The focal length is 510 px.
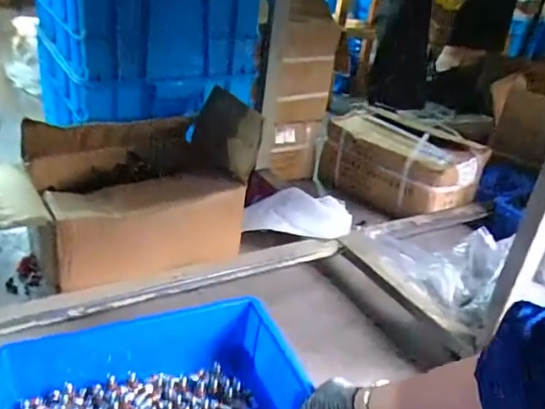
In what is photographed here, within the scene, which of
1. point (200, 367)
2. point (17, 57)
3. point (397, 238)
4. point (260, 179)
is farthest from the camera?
point (17, 57)

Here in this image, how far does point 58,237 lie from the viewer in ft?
2.42

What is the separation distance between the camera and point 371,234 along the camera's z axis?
3.287 feet

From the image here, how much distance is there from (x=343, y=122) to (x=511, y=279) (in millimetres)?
664

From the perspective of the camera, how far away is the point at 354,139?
1.17 m

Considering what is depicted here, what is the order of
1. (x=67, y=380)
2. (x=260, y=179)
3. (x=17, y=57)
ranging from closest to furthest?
(x=67, y=380) < (x=260, y=179) < (x=17, y=57)

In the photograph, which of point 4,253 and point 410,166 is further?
point 410,166

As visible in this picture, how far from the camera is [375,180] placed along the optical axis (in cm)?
123.3

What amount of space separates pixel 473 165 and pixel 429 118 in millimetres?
430

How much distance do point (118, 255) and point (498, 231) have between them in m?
0.77

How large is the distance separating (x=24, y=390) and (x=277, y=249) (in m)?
0.46

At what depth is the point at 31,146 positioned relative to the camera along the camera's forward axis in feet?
2.79

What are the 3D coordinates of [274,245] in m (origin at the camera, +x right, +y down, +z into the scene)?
(0.003, 0.076, 0.949)

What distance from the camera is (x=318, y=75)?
1165 mm

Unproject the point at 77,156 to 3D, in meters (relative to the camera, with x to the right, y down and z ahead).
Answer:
(-0.344, -0.084, 0.886)

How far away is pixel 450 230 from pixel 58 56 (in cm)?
88.8

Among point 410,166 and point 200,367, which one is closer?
point 200,367

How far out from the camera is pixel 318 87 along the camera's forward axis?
1193 mm

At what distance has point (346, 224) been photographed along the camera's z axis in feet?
3.34

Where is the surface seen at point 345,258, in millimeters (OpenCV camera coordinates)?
(134, 99, 945)

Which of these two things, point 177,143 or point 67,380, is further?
point 177,143

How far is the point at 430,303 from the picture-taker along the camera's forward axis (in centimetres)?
81.4

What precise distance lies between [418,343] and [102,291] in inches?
19.79
